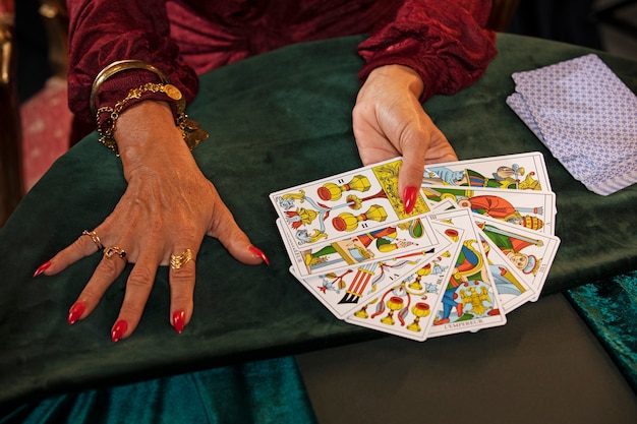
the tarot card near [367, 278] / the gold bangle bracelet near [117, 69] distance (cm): 26.2
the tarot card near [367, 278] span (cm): 10.8
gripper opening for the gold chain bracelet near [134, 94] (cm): 7.7
